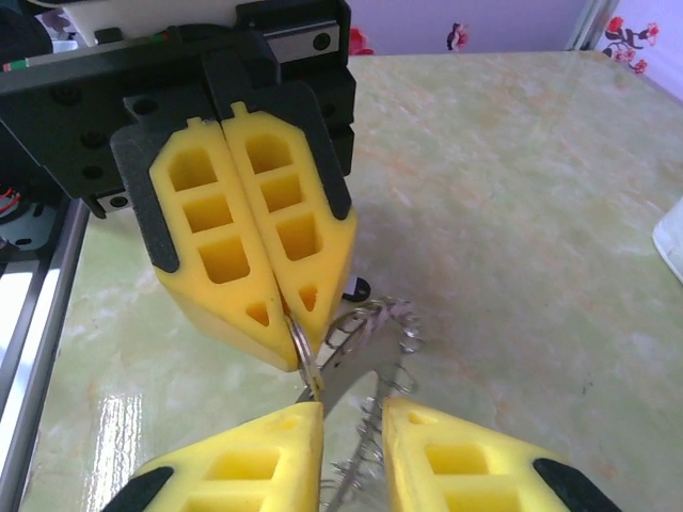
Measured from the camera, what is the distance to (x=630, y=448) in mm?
247

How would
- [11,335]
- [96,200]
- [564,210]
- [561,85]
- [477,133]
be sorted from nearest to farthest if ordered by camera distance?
[96,200] → [11,335] → [564,210] → [477,133] → [561,85]

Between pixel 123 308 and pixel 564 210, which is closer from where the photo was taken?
pixel 123 308

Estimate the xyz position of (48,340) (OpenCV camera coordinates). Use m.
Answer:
(-0.193, 0.055, 0.269)

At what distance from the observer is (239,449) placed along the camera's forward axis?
2.80 inches

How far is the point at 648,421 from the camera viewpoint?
0.850 ft

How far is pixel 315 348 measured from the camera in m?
0.10

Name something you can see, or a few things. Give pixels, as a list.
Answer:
- keyring [306,357]
- flat silver key blade [358,373]

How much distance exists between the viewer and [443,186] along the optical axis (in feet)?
1.31

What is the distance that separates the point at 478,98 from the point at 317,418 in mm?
525

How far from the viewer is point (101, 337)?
271mm

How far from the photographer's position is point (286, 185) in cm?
10.8

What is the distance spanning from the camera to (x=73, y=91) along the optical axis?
0.349 ft

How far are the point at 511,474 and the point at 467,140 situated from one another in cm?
44.1

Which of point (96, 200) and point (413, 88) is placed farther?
point (413, 88)

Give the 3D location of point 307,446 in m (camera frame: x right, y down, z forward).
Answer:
(-0.006, 0.033, 0.071)

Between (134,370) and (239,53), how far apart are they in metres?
0.22

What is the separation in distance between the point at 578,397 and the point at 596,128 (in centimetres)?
36.7
